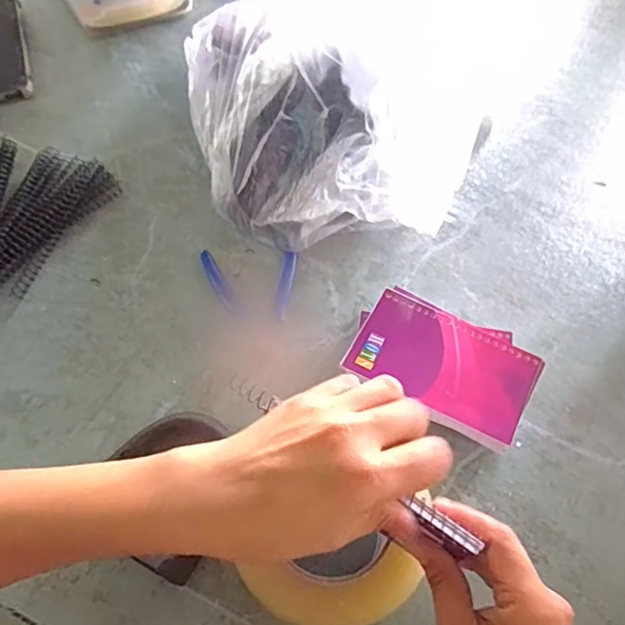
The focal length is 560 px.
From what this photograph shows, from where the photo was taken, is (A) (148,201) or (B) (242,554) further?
(A) (148,201)

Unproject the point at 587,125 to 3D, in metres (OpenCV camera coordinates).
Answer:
(0.311, -0.210, 0.650)

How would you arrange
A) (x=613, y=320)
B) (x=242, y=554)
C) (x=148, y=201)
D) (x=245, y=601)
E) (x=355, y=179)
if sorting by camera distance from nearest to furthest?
1. (x=242, y=554)
2. (x=245, y=601)
3. (x=355, y=179)
4. (x=613, y=320)
5. (x=148, y=201)

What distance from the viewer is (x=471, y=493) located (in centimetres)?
40.7

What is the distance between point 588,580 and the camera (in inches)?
14.83

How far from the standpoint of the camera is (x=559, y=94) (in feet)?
2.213

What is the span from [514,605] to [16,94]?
0.664 meters

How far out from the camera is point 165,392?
0.445 meters

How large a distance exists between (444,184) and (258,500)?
312 mm

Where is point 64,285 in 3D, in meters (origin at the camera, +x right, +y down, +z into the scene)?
(-0.219, -0.023, 0.497)

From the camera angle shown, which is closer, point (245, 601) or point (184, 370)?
point (245, 601)

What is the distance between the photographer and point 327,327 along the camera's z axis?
481 millimetres

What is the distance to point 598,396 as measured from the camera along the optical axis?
452 mm

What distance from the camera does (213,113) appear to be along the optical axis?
57.0 cm

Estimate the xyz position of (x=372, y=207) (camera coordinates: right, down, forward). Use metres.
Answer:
(0.046, -0.080, 0.435)

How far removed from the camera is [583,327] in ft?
1.606

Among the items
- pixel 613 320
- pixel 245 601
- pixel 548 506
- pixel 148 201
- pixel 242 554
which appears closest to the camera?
pixel 242 554

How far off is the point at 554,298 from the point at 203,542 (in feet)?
1.297

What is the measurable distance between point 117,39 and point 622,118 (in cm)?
60.2

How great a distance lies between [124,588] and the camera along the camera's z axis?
0.366 m

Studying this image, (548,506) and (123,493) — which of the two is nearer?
(123,493)

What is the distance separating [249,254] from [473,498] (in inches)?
11.27

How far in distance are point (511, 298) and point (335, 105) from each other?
0.753 feet
